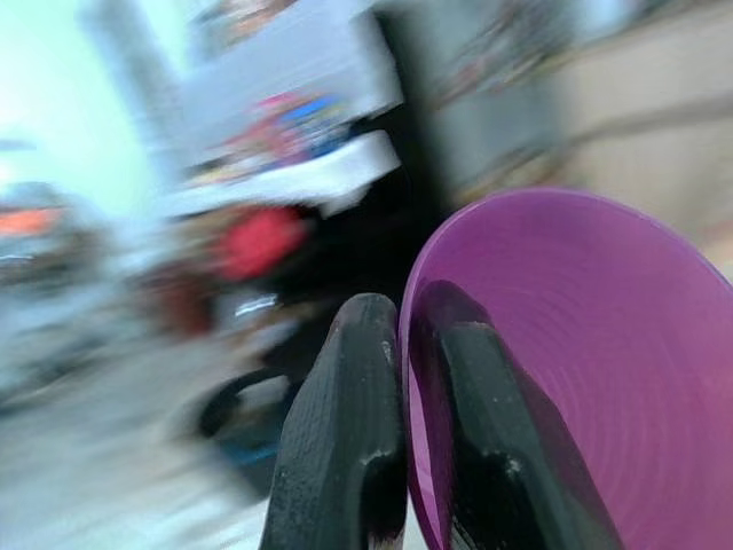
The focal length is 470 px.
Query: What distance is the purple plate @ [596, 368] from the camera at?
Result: 13.3 cm
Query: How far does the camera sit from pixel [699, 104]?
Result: 82.3 cm
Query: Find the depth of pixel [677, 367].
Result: 12.6 cm
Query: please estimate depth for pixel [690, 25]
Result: 79.6 cm
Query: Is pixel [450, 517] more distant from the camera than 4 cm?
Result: Yes
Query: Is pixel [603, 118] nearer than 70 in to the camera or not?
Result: Yes
